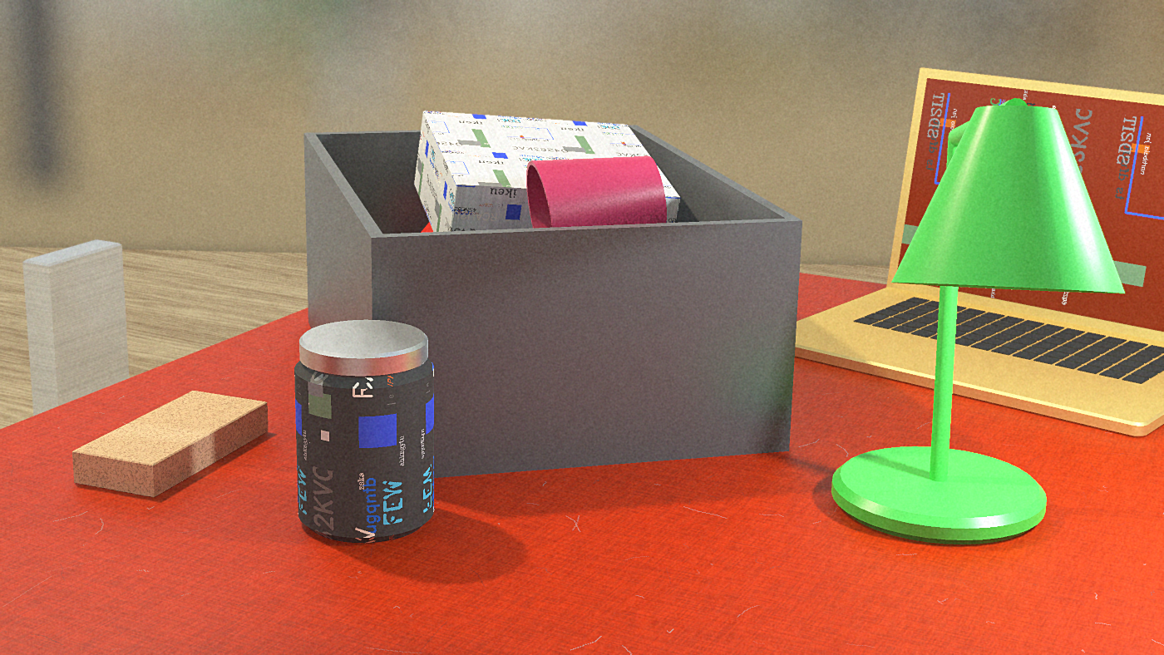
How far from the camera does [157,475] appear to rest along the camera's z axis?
3.719 feet

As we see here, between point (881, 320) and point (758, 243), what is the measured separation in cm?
37.8

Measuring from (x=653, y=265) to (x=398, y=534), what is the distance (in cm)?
25.9

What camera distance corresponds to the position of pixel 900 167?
492.9cm

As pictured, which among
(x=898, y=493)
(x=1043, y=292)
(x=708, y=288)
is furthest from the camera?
(x=1043, y=292)

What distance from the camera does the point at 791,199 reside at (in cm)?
495.7

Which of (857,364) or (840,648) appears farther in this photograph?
(857,364)

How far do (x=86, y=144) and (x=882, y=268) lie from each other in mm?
2305

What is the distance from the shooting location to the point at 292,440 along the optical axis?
1245mm

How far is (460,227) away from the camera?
132.2 centimetres

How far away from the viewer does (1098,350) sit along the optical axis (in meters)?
1.461

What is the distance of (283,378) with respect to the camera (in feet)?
4.534

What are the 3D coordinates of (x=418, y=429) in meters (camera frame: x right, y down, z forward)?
(-0.101, 0.063, 1.064)

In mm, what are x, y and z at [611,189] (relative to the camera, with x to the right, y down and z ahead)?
(21, -99, 1237)

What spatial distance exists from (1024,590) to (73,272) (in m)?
2.273

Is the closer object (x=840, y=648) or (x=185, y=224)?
(x=840, y=648)

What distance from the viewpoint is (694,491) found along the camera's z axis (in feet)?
3.823
